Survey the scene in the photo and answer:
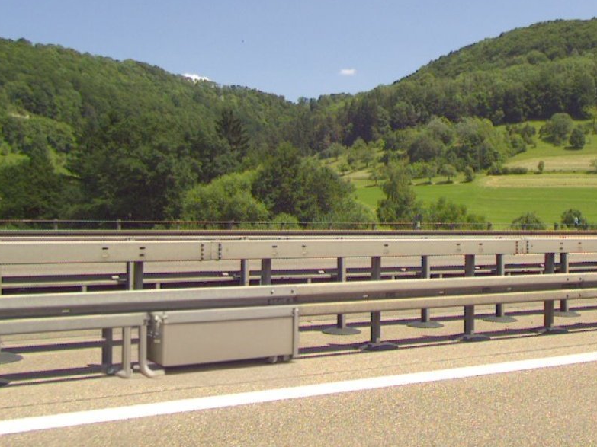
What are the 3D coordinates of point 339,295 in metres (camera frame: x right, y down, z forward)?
(0.42, 0.70, 7.56)

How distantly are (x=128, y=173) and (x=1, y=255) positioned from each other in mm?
72741

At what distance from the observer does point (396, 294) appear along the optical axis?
794 cm

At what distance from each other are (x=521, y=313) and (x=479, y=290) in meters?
2.77

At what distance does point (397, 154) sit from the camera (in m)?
75.9

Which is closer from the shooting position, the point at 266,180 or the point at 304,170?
the point at 266,180

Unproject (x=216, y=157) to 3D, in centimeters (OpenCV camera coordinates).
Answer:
(-844, -661, 7755)

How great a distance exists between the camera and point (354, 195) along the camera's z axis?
7165cm

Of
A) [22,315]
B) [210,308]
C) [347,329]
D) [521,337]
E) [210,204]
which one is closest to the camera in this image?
[22,315]

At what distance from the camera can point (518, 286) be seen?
28.8ft

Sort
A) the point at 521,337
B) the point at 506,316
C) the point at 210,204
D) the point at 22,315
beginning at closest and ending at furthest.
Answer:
1. the point at 22,315
2. the point at 521,337
3. the point at 506,316
4. the point at 210,204

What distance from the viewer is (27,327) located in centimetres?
623

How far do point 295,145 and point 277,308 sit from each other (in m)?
61.5

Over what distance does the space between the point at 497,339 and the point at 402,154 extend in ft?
225

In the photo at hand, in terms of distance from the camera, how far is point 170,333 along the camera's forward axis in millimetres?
8953

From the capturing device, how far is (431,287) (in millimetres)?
8271

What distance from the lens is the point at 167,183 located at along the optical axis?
75508mm

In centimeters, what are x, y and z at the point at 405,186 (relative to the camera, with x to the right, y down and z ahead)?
(908, -297, 6301)

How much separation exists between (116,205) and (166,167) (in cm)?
841

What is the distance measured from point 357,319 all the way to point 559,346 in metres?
3.02

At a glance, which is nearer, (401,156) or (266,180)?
(266,180)

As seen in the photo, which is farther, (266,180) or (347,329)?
(266,180)

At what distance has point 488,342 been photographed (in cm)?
820
